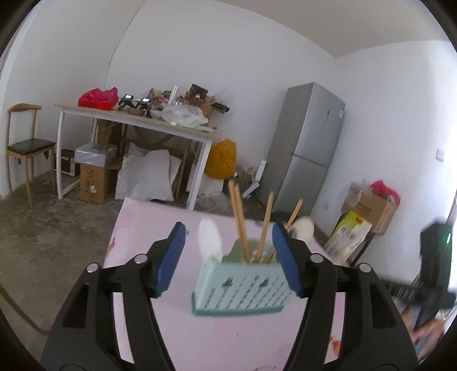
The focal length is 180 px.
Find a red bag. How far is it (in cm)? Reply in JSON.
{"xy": [98, 98], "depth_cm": 82.2}
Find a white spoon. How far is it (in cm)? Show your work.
Location: (211, 240)
Edge pixels: (197, 243), (221, 238)
Size in pixels = sqrt((221 - 197)**2 + (243 - 238)**2) = 25 px
Actual size ~ 3.1 cm
Distance = focal length * actual size / size in pixels = 180 * 3.1 / 25 = 22.3 cm
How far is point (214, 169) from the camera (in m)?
1.763
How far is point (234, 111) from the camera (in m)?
2.087
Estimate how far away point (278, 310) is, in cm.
27.5
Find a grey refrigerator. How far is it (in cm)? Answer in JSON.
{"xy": [311, 148], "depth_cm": 180.1}
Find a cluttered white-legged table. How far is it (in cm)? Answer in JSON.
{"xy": [137, 120], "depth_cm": 83.5}
